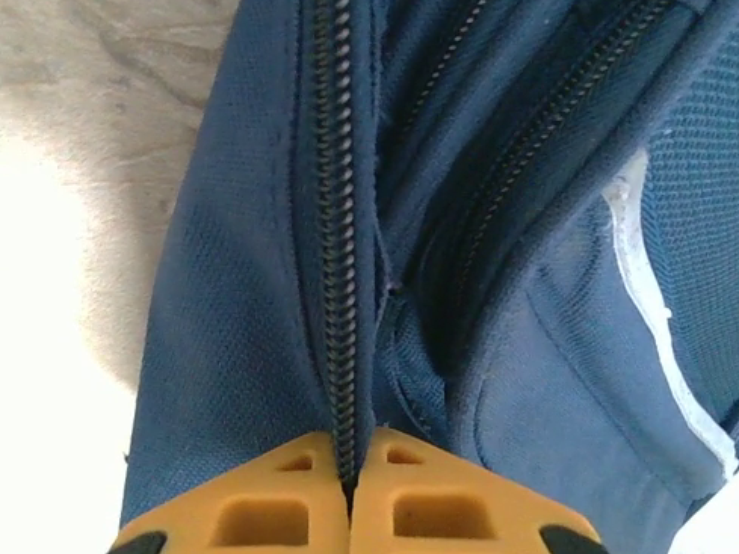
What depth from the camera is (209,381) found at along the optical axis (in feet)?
0.36

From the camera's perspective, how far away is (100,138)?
4.26 inches

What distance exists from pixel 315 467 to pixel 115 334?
0.07m

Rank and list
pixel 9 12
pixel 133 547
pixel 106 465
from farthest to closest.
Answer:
pixel 106 465 > pixel 9 12 > pixel 133 547

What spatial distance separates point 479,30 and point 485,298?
0.05 metres

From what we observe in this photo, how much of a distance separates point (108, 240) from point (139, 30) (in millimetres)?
43

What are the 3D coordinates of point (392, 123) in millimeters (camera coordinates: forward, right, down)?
(106, 4, -28)

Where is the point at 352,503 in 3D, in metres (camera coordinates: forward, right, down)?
(0.072, -0.002, 0.027)

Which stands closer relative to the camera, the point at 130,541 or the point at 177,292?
the point at 130,541

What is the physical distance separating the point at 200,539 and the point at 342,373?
26 millimetres

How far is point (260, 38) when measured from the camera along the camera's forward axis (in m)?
0.08

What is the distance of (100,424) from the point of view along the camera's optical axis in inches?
5.74

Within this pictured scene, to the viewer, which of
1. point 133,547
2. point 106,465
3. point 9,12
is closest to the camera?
point 133,547

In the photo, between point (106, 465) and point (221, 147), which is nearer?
point (221, 147)

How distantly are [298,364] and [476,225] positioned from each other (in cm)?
4.1

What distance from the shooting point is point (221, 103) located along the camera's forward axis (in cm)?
9.1

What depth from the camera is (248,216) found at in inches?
3.74

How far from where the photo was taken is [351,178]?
7.1 cm

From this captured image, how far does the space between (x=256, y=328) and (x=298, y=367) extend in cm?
1.0

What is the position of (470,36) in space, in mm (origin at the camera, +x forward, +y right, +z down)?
(99, 17, -41)

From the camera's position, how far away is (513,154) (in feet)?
0.34

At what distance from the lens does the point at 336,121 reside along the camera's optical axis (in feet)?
0.22

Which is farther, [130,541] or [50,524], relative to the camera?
[50,524]
